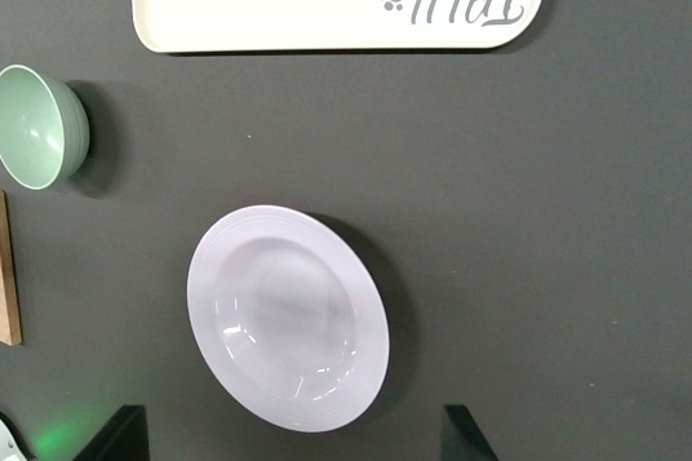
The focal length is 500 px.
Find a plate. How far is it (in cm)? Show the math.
Pixel: (288, 333)
Edge pixels: (235, 212), (342, 426)
Size in the image = sqrt((342 - 235)^2 + (426 - 212)^2) = 239 px
Actual size ≈ 21.5 cm
Distance from the camera = focal length * actual size / size in the image = 500 * 21.5 / 239 = 45.0 cm
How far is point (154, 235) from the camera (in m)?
0.56
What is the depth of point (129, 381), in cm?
64.1
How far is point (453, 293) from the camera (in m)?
0.41
